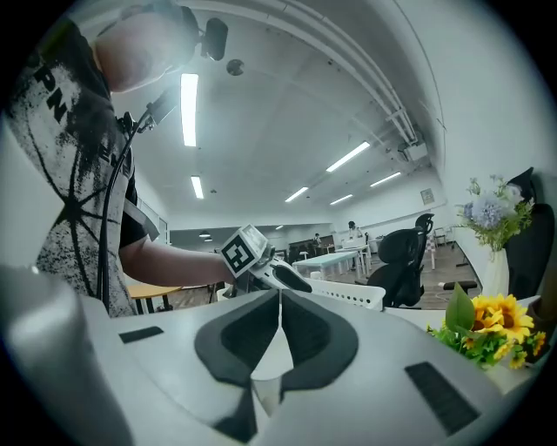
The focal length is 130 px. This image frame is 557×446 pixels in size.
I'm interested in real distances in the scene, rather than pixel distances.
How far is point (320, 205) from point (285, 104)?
473.8 cm

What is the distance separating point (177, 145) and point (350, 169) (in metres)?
5.531

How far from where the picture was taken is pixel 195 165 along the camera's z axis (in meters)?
3.377

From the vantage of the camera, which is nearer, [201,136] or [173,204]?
[201,136]

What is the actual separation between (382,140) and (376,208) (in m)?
2.940

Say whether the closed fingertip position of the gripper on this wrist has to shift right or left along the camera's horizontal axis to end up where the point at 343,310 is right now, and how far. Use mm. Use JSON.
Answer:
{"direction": "right", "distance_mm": 44}

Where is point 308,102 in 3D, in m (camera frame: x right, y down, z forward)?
(0.573, -2.430, 2.048)

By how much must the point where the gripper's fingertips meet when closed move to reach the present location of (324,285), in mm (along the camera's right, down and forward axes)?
(125, 112, 216)

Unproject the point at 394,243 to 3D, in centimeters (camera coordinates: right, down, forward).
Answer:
(52.2, 9.0, 48.3)

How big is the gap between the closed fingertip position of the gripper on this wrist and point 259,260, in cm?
14.5

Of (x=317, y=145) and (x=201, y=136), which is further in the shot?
(x=317, y=145)

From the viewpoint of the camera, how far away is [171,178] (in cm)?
351.8

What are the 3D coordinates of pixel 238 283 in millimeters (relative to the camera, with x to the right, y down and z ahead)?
(-76, 111, 226)

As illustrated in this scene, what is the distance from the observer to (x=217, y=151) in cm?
305.5

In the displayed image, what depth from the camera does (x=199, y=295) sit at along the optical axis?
3250 mm

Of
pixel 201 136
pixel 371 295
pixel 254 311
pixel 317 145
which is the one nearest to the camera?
pixel 254 311

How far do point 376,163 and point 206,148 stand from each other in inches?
222.38

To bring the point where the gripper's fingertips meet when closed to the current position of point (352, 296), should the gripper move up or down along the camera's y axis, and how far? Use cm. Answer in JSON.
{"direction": "down", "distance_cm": 10.7}

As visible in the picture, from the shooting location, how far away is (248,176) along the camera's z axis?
14.620ft

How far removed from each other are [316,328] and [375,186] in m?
6.472

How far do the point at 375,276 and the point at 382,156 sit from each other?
517.3cm

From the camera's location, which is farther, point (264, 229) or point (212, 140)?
point (264, 229)

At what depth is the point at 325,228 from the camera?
6.031m

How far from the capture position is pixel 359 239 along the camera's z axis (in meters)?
3.512

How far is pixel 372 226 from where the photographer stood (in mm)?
5065

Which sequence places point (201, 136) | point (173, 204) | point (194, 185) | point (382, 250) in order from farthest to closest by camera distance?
point (173, 204)
point (194, 185)
point (201, 136)
point (382, 250)

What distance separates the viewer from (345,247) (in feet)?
11.901
